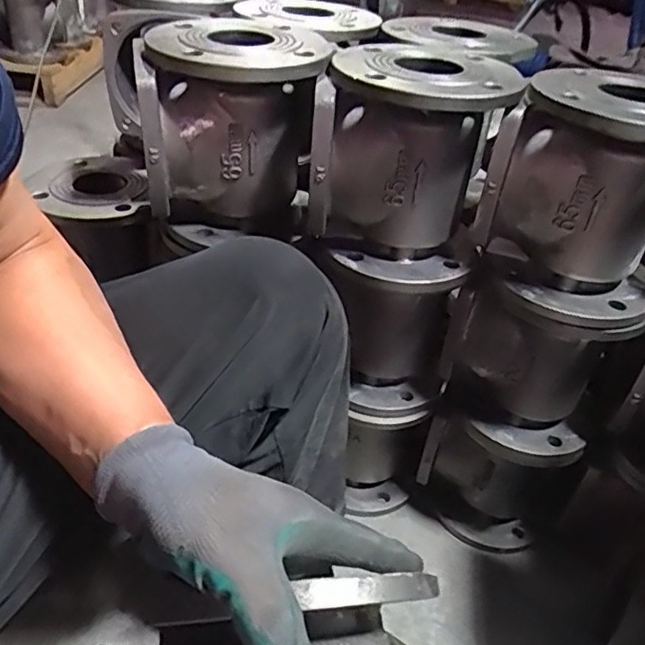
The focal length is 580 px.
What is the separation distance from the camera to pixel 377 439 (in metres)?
0.87

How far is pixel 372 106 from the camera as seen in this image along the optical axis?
0.54m

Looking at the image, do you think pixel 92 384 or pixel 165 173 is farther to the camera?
pixel 165 173

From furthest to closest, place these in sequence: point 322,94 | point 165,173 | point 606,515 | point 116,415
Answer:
point 606,515 → point 165,173 → point 322,94 → point 116,415

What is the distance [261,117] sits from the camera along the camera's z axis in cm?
57.6

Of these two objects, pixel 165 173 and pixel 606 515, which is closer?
pixel 165 173

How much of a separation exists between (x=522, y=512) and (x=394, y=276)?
462 millimetres

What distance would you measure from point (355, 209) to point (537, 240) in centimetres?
19.7

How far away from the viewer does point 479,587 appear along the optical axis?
2.646 feet

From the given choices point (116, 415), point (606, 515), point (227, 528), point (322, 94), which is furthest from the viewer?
point (606, 515)

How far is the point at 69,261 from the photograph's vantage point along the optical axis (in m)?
0.41

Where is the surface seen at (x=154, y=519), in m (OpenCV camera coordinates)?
(-0.086, 0.101, 0.299)

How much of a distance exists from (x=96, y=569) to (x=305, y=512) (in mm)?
569

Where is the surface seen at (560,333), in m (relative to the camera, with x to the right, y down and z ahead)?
(0.256, 0.011, 0.627)

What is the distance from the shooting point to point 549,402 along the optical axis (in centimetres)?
71.9

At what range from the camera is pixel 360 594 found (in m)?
0.29

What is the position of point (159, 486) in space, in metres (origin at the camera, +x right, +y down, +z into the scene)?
(-0.086, 0.086, 0.306)

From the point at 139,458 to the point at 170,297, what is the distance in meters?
0.15

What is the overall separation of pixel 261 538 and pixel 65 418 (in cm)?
14.0

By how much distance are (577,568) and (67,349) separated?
73.7cm

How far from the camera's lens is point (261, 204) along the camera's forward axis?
0.63 metres

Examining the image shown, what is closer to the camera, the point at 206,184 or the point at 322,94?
the point at 322,94

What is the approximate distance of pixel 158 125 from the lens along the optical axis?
1.811 ft
